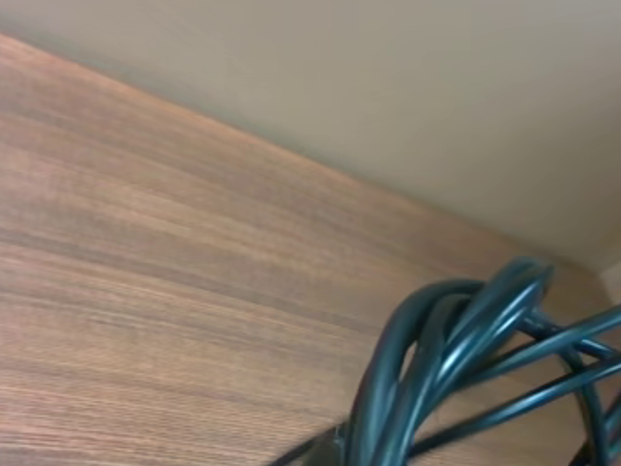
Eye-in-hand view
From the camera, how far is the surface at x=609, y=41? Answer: 624 millimetres
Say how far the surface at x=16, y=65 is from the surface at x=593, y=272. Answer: 910 millimetres
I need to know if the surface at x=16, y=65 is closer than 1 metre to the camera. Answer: yes
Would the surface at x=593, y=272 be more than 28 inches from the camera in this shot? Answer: yes
